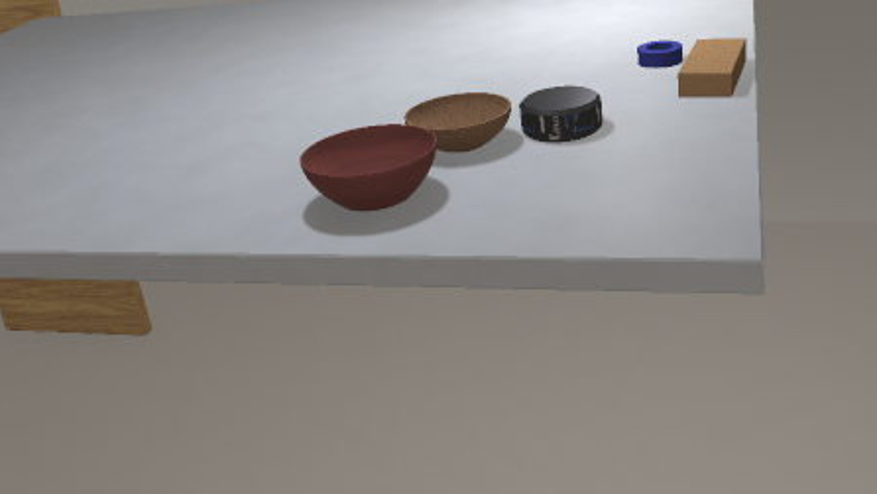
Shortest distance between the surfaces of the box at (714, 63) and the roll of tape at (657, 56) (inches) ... 0.7 in
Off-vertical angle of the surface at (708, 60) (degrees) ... 90 deg
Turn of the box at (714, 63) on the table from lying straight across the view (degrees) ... 67 deg
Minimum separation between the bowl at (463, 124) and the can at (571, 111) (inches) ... 0.4 in
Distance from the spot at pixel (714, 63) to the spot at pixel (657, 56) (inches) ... 4.3 in
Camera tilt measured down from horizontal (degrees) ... 26 deg
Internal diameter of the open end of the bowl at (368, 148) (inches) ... 5.0 in
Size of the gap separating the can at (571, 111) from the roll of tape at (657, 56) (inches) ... 6.8 in
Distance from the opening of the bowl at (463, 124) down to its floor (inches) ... 1.2 in
